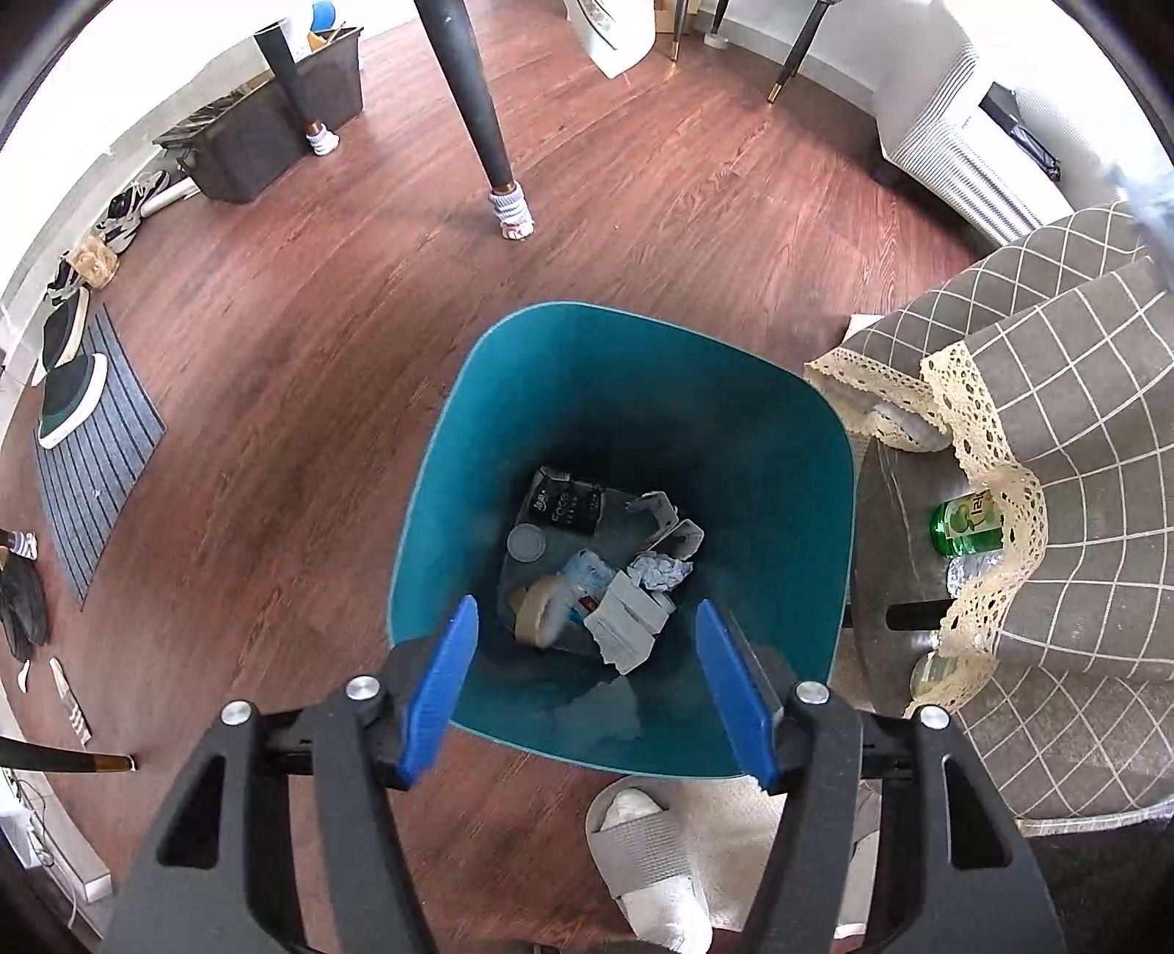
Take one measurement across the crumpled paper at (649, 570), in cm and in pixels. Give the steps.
Actual span ≈ 5.6 cm
Edge pixels: (630, 564), (683, 581)
Apparent span = √((683 − 630)² + (581 − 564)²) = 56 px
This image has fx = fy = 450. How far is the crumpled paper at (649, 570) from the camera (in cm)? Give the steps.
Depth = focal length × actual span ÷ apparent span = 450 × 5.6 ÷ 56 = 45.0 cm
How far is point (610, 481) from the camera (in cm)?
47.5
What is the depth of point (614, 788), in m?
0.410
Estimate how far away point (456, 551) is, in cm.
28.0
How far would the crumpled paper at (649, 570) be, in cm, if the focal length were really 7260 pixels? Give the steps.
Depth = focal length × actual span ÷ apparent span = 7260 × 5.6 ÷ 56 = 726.0 cm
